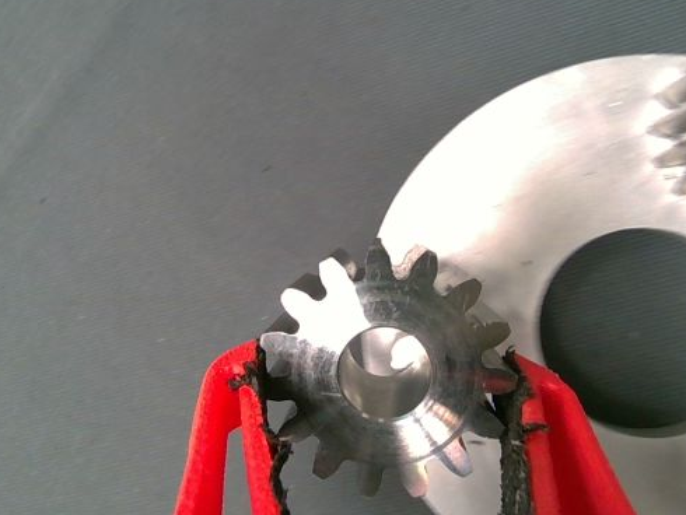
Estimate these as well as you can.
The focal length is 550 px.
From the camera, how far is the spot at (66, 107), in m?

0.163 meters

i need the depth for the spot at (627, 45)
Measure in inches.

5.5 inches

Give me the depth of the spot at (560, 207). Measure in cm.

13.4 centimeters

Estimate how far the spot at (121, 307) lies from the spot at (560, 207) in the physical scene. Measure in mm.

125 millimeters

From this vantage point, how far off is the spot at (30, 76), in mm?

164 millimeters

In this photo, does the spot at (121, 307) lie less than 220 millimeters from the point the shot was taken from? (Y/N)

Y

